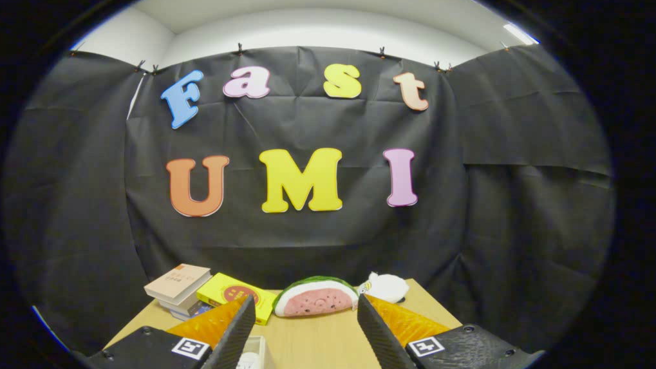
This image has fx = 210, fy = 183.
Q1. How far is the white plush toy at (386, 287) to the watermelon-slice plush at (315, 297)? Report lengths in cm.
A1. roughly 25.2 centimetres

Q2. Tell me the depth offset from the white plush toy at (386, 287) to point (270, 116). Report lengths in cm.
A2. roughly 28.0 centimetres

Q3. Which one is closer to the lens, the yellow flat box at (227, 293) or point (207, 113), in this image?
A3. the yellow flat box at (227, 293)

